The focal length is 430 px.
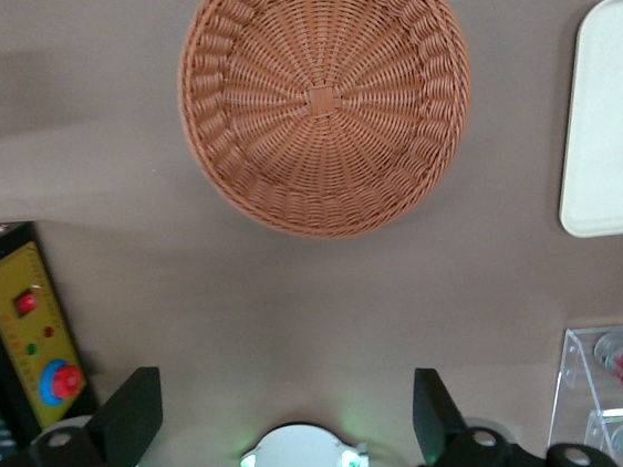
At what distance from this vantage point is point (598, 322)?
58.1 centimetres

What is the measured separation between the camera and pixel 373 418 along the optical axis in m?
0.660

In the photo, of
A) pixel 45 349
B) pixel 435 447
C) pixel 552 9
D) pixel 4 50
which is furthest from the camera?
pixel 45 349

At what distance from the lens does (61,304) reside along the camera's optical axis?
598 mm

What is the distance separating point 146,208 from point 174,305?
142mm

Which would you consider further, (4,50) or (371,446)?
(371,446)

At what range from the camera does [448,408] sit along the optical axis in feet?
0.385

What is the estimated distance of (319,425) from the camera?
67.0 centimetres

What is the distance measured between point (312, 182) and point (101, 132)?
253 mm

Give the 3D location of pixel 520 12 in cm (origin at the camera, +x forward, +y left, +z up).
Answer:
(44.1, -21.8, 23.0)

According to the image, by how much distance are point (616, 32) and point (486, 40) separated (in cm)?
13.6

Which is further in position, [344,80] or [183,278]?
[183,278]

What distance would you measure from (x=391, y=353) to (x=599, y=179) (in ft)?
1.143

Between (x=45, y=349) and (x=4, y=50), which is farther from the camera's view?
(x=45, y=349)

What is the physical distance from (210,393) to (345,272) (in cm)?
28.8

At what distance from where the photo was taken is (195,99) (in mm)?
440

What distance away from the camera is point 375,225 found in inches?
18.93

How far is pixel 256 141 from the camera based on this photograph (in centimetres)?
49.0

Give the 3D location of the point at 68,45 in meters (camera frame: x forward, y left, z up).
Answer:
(0.471, 0.264, 0.203)

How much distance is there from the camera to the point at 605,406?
24.37 inches

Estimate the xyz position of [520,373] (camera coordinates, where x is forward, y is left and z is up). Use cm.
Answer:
(61.9, -30.8, -20.6)

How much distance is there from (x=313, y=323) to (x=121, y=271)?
268 millimetres

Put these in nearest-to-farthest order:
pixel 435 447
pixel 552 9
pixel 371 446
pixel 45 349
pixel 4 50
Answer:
pixel 435 447 → pixel 552 9 → pixel 4 50 → pixel 45 349 → pixel 371 446
